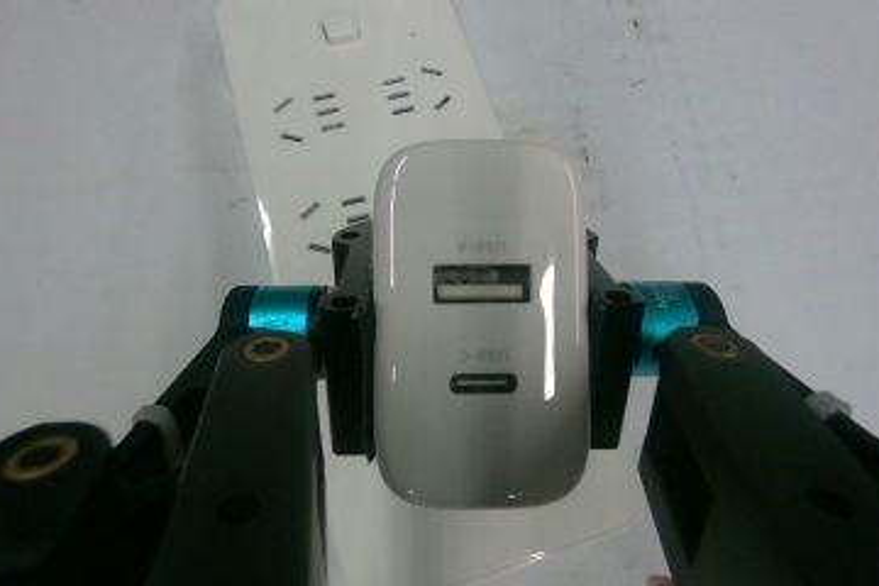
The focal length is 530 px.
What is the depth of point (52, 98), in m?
0.216
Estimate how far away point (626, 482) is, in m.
0.147
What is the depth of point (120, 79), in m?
0.220
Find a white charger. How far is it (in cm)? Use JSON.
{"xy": [477, 323], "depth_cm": 9.1}
